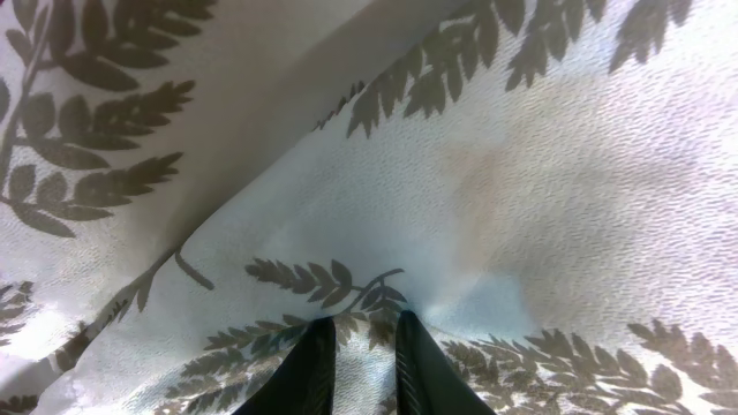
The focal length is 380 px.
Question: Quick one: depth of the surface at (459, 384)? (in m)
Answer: The depth is 0.061 metres.

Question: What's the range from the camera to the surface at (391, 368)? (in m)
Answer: Looks like 0.097 metres.

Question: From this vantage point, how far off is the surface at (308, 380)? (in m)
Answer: It's about 0.063 metres away.

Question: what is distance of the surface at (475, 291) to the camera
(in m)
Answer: Somewhere near 0.086 metres.

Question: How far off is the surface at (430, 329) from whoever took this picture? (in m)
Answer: Maybe 0.092 metres.

